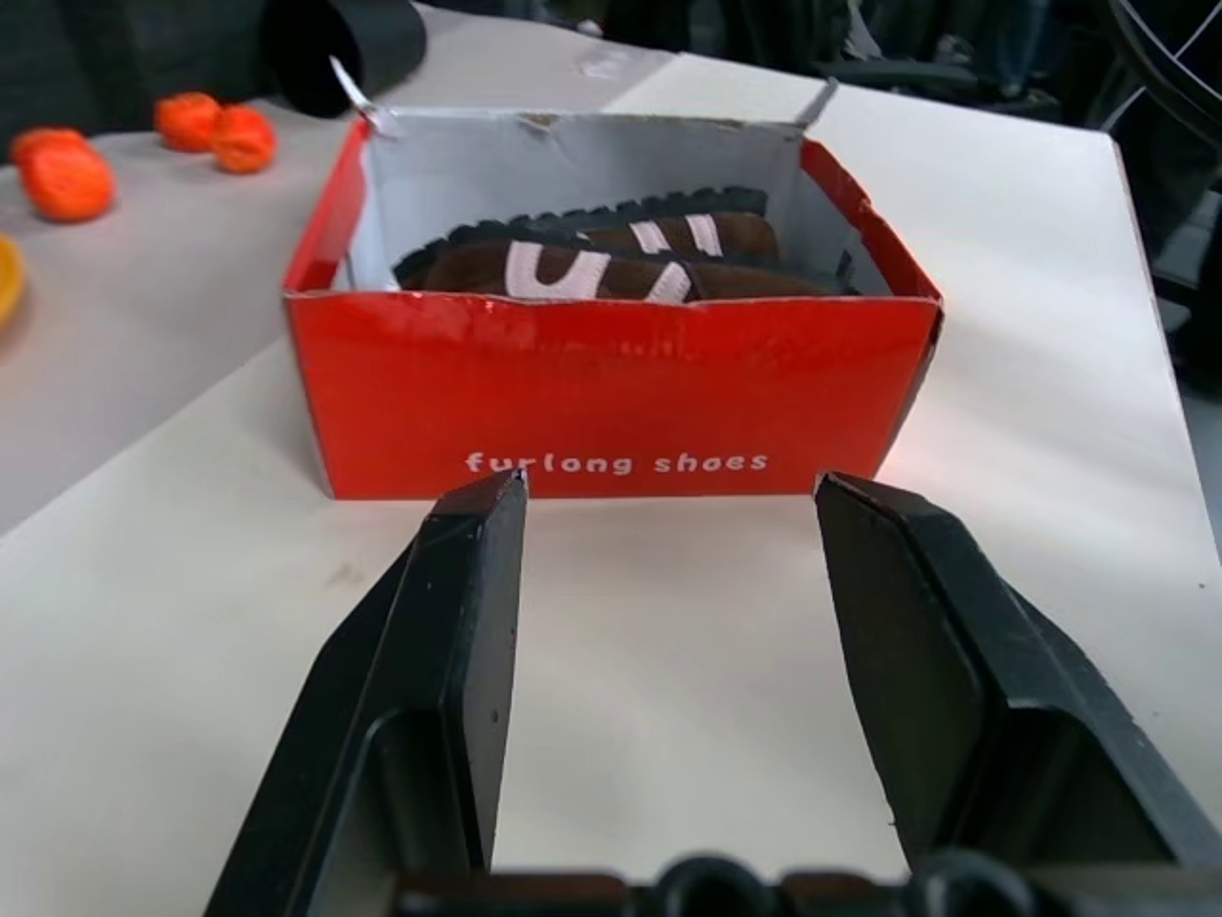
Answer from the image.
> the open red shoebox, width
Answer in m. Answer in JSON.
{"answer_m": 0.192}
